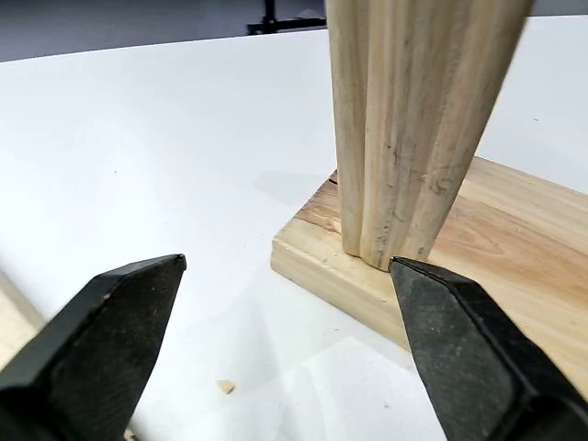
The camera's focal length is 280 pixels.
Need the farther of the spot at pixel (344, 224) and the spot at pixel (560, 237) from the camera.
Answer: The spot at pixel (560, 237)
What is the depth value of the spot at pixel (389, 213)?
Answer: 0.109 m
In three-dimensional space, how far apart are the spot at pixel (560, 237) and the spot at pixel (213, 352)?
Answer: 0.198 m
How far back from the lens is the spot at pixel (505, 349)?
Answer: 0.053 m
